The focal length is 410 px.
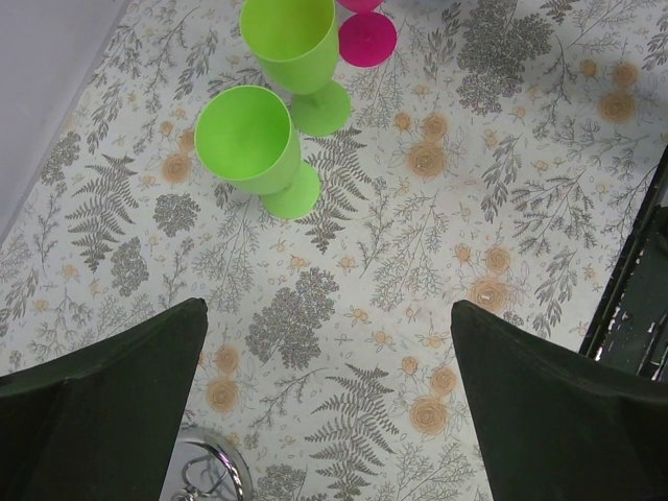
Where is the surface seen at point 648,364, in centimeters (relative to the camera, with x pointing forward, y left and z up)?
(42.1, -32.8, -11.5)

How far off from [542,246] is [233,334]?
370 millimetres

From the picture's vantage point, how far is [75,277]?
52.2cm

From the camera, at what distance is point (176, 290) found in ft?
1.646

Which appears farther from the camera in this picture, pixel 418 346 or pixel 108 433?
pixel 418 346

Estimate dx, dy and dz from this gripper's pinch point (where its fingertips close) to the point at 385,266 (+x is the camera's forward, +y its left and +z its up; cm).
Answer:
(32.2, -6.0, 0.6)

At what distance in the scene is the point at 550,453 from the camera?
0.270 feet

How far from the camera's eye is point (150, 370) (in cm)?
10.5

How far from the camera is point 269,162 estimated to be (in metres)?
0.422

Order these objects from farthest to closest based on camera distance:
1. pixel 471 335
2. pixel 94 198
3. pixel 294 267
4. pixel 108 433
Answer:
pixel 94 198 → pixel 294 267 → pixel 471 335 → pixel 108 433

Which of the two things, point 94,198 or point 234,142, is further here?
point 94,198

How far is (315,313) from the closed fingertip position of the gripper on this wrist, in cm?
33.0

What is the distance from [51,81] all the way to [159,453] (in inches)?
23.93

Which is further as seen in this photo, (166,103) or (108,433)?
(166,103)

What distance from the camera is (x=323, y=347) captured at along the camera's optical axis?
1.541 feet

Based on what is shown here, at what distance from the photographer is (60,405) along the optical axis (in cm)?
7.1

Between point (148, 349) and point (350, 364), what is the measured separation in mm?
378

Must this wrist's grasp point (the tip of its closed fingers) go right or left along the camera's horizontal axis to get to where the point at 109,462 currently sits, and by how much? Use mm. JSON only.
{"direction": "left", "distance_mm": 45}

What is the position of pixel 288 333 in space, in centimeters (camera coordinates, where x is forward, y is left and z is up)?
(47.7, 5.6, -9.1)

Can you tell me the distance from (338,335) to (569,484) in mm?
397

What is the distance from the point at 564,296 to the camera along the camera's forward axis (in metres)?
0.442

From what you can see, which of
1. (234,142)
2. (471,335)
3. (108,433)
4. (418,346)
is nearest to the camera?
(108,433)

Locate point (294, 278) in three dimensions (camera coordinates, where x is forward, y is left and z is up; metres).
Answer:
(0.484, 0.050, -0.026)

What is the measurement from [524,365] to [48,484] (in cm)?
9.8

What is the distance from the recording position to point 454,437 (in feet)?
1.440

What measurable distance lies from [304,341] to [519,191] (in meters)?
0.302

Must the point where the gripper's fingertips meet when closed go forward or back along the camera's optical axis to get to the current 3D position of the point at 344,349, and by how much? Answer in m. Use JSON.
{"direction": "forward", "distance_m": 0.317}
